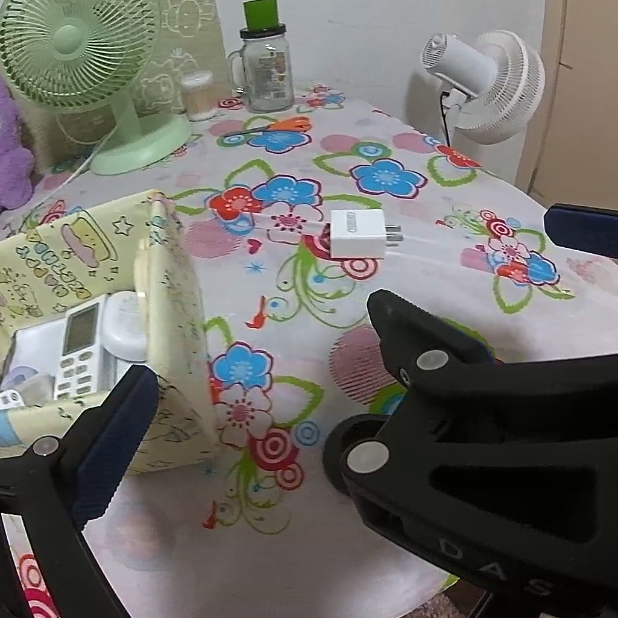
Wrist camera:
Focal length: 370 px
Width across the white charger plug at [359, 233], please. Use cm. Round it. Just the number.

4

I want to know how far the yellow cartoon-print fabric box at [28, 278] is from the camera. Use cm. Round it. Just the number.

23

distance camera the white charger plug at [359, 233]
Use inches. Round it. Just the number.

12

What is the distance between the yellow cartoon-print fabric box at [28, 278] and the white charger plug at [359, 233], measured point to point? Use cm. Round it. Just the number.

27

